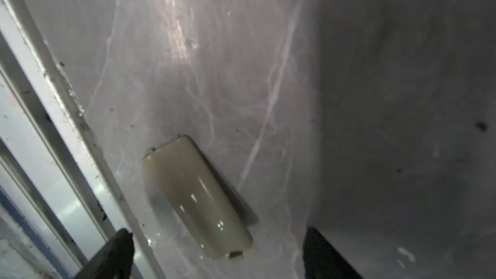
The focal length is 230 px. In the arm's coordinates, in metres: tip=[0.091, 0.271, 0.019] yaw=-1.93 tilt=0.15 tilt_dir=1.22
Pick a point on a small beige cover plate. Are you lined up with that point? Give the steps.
Small beige cover plate: at (197, 196)
Where the gripper would land: (214, 230)
Offset right in the picture: about -0.007 m
Offset up in the picture: about 0.016 m
Picture right, in the arm's axes = (cos(yaw), sin(yaw)) = (cos(-1.93), sin(-1.93)) = (-0.352, -0.936)
Picture up, in the arm's axes = (-sin(yaw), cos(yaw)) = (0.936, -0.352)
Move = offset right * picture right + offset up * picture up = -0.007 * (-0.352, -0.936) + 0.016 * (0.936, -0.352) = (0.017, 0.001) m
New position = tip + move = (0.091, 0.271) + (0.017, 0.001) = (0.108, 0.272) m
Length of the move = sqrt(0.017^2 + 0.001^2) = 0.017 m
Lined up (within 0.02 m)? 0.017 < 0.02, so yes
